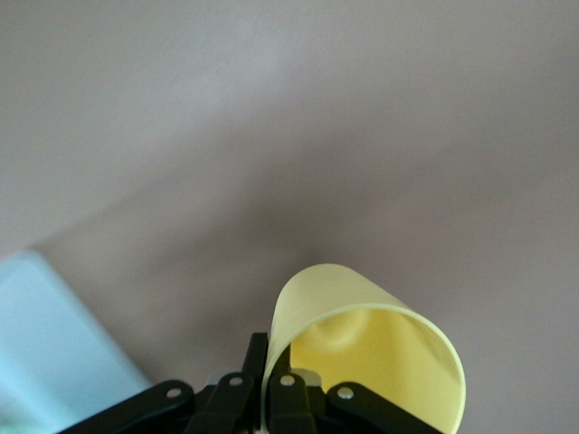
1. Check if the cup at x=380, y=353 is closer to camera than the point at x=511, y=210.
Yep.
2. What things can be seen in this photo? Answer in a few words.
yellow cup, pale blue object, black gripper fingers
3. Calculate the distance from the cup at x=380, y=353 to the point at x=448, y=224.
I'd say 165 mm.
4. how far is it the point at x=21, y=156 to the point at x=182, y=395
It comes to 250 mm.
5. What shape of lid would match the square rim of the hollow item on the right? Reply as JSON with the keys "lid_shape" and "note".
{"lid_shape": "round", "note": "The rim is round, not square."}
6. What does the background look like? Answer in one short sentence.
It is a plain, blurry greyish surface with a soft dark shadow across it.
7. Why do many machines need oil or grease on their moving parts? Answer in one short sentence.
It reduces friction, so the parts wear less and run more smoothly.
